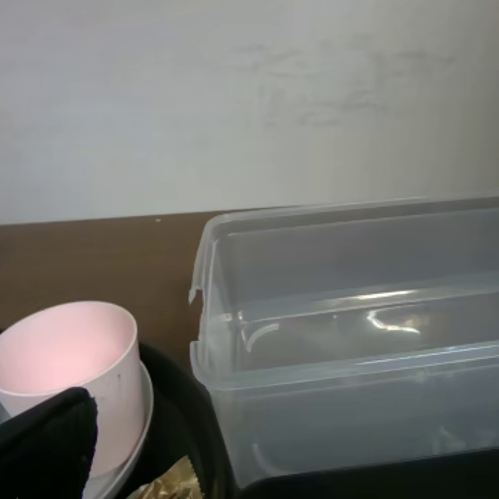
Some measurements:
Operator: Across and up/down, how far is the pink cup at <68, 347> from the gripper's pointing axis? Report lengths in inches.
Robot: To center the pink cup at <68, 347> on the tool axis, the gripper moves 5.8 in to the left and 3.9 in down.
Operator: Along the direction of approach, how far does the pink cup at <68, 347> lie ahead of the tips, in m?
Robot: Approx. 0.153 m.
